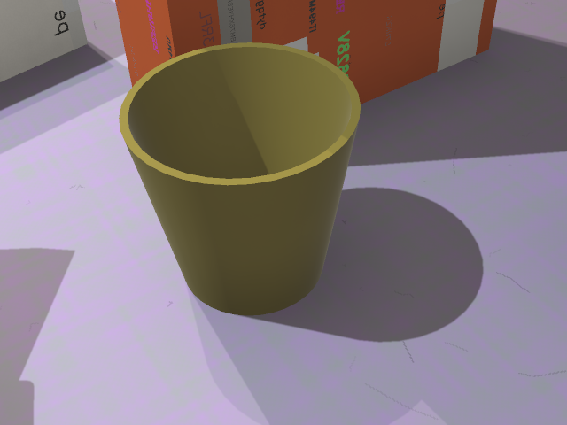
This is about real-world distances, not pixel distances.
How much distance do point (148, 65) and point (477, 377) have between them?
192 millimetres

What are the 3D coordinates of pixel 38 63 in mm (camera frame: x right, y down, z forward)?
(-135, -82, 430)

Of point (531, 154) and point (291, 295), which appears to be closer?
point (291, 295)

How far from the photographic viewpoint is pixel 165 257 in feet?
1.055

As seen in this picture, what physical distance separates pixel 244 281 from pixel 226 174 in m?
0.060

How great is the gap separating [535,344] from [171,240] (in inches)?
5.40

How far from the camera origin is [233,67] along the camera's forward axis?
0.298 meters

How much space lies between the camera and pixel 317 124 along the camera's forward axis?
297 mm

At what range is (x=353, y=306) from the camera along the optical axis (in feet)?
0.982

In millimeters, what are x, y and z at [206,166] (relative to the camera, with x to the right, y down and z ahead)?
(-31, -19, 316)

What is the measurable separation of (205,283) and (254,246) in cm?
3.5

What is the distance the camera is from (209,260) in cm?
27.2

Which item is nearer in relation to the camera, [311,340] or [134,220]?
[311,340]

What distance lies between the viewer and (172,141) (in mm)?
298

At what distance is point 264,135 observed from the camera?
31.4 centimetres

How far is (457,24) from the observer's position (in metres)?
0.401

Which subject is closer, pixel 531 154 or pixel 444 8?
pixel 531 154
